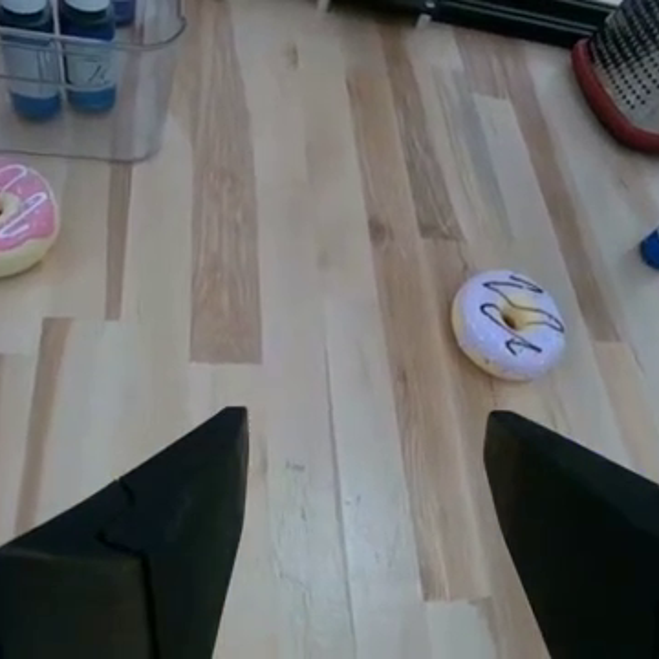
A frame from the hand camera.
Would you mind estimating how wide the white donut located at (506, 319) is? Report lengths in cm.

8.2 centimetres

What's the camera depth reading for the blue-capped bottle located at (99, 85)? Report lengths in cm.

36.5 centimetres

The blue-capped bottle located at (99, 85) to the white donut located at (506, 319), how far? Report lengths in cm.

31.5 centimetres

